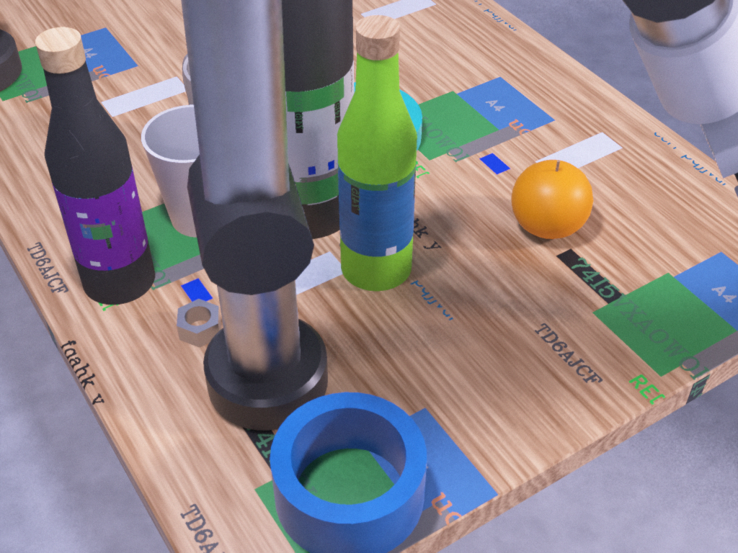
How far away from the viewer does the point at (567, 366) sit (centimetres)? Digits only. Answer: 78
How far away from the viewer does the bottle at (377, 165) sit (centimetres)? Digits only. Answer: 74
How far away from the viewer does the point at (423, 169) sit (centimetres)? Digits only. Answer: 95
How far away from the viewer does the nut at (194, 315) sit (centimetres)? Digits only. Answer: 81
